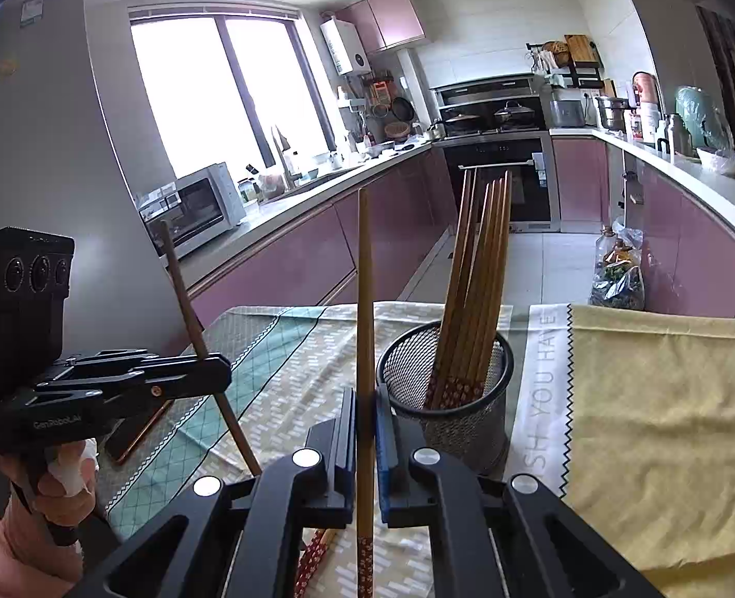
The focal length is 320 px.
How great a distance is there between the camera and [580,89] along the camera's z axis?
5.555 feet

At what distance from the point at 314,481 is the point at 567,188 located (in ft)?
8.049

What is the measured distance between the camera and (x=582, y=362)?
0.839 feet

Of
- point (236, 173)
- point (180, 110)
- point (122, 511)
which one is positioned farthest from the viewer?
point (236, 173)

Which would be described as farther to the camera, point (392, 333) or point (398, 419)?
point (392, 333)

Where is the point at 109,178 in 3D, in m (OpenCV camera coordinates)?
(-0.532, -0.263, 0.463)

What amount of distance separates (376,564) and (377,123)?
2882mm

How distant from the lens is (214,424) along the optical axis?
1.099ft

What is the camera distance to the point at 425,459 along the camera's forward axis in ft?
0.245

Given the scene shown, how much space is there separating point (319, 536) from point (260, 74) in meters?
2.367

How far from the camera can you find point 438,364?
22.1 centimetres

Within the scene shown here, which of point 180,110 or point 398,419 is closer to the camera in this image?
point 398,419

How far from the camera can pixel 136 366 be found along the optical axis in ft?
0.495

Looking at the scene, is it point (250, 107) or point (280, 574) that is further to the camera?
point (250, 107)

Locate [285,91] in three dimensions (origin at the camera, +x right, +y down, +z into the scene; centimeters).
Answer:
(-57.7, -151.0, 189.8)

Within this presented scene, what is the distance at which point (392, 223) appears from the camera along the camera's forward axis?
169.4cm

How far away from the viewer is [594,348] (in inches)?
10.30

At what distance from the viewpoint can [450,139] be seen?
6.883ft

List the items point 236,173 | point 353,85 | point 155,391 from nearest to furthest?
point 155,391, point 236,173, point 353,85

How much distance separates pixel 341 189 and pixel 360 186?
165mm

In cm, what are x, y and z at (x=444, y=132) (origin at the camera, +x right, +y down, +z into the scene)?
(63.7, -137.9, 231.5)

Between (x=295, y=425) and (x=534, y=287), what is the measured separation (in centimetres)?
165.9

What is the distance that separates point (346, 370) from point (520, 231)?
7.581 feet
